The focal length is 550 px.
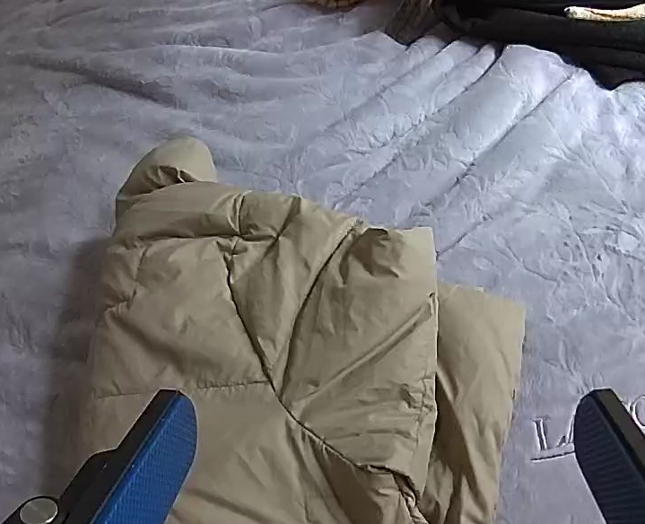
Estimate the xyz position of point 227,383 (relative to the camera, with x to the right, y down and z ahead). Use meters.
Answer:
(-0.060, 0.075, 0.333)

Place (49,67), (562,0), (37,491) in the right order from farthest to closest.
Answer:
(49,67) → (562,0) → (37,491)

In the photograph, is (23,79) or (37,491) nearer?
(37,491)

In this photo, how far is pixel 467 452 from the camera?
1.028 ft

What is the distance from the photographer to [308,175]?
0.556 metres

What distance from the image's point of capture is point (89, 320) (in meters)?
0.501

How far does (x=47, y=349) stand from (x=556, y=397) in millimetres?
459

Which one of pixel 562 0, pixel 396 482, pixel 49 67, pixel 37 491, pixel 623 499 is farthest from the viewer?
pixel 49 67

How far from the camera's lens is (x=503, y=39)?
614 mm

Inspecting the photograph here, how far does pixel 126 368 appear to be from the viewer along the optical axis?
1.154 ft

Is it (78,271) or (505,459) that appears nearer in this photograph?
(505,459)

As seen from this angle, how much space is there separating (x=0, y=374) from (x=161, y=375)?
0.879ft

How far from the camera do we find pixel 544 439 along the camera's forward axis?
35.7cm

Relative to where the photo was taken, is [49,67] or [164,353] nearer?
[164,353]

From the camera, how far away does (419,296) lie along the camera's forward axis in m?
0.335

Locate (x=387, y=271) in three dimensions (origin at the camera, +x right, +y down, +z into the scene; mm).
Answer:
(39, 6, 337)

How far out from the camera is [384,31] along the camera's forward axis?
2.261ft

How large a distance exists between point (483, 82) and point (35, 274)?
21.41 inches

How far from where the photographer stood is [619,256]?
1.412 ft

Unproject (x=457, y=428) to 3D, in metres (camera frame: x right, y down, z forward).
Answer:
(0.080, 0.102, 0.319)

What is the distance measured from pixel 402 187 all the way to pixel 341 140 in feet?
0.326

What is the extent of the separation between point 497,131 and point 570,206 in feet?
0.385

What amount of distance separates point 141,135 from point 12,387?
34.2 centimetres
